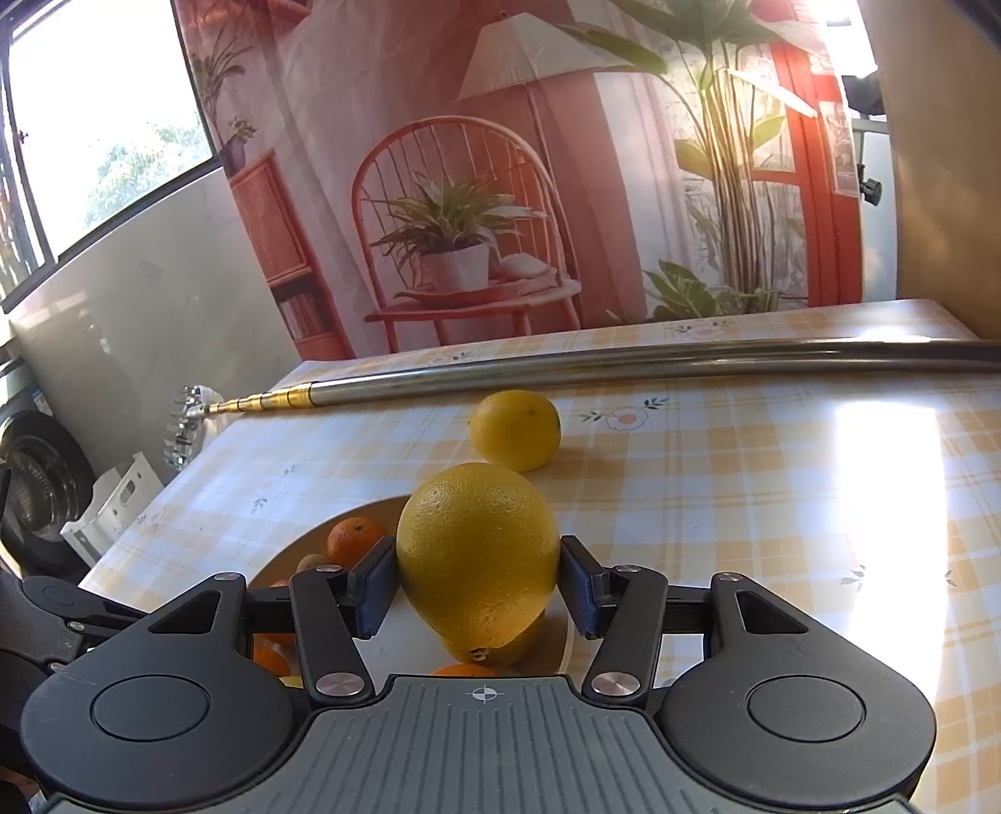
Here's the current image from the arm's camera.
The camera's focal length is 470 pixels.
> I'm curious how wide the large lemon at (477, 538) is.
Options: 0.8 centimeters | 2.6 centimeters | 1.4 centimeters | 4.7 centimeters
4.7 centimeters
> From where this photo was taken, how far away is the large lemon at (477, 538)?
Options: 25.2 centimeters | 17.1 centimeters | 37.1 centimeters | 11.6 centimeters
11.6 centimeters
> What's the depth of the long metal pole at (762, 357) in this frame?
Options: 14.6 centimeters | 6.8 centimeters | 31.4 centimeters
31.4 centimeters
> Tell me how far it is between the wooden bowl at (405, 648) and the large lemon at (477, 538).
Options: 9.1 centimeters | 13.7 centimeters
13.7 centimeters
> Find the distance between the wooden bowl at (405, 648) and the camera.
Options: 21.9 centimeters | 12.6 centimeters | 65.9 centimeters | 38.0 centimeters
21.9 centimeters
